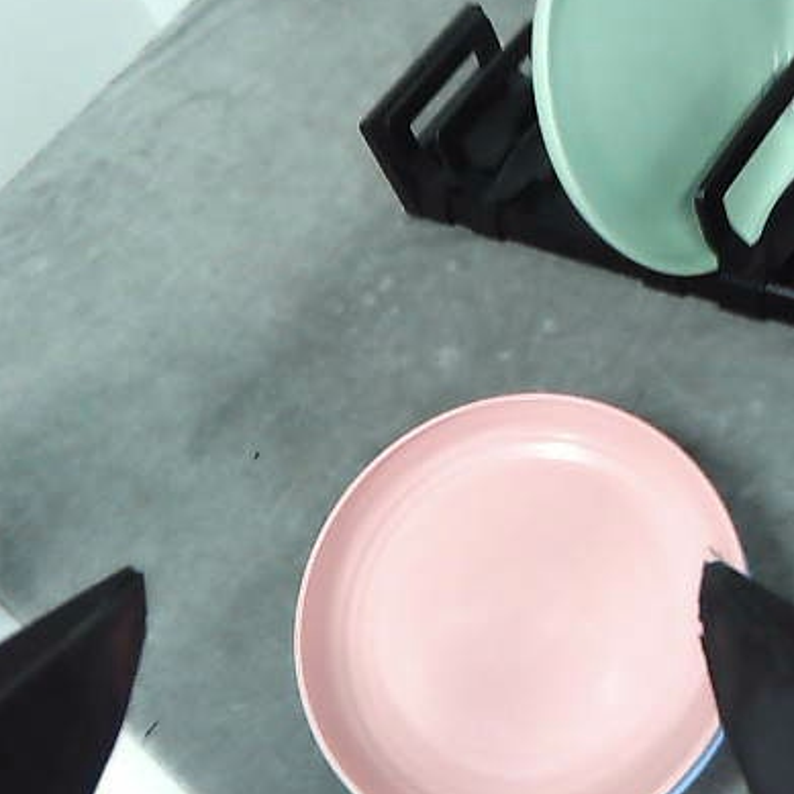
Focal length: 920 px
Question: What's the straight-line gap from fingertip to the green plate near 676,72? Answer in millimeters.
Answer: 404mm

